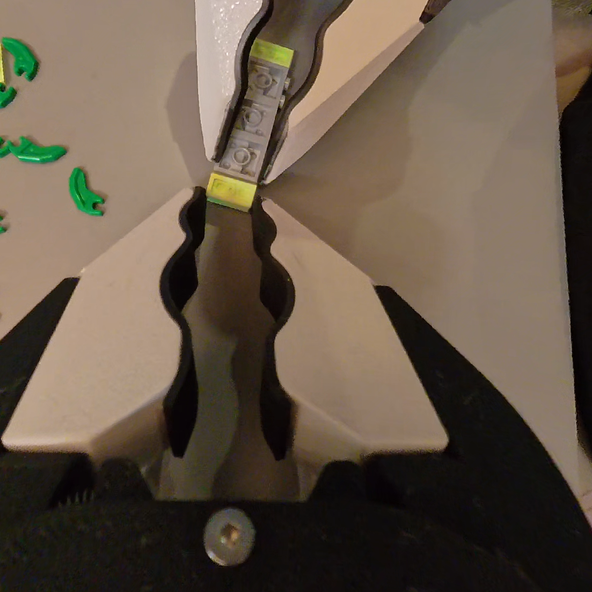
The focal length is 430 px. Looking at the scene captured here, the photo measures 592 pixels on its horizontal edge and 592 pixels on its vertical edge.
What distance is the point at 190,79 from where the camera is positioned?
0.510 ft

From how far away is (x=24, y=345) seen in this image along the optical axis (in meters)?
0.075

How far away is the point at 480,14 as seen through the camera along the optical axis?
19.3cm

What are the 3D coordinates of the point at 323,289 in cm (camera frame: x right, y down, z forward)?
(0.5, -0.2, 9.6)

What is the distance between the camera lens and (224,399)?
5.74 inches

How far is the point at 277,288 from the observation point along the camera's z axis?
0.106m

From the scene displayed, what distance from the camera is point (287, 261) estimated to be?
103mm

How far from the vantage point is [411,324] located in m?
0.090

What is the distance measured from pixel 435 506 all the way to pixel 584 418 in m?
0.142

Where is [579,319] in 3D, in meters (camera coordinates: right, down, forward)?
(0.103, 0.006, 0.180)

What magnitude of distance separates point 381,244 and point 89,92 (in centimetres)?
12.4

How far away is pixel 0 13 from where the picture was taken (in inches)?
5.48

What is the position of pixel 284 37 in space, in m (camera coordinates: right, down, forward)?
(-0.005, -0.108, 0.167)

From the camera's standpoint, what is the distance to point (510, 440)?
0.073 meters

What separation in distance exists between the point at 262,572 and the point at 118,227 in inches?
4.77
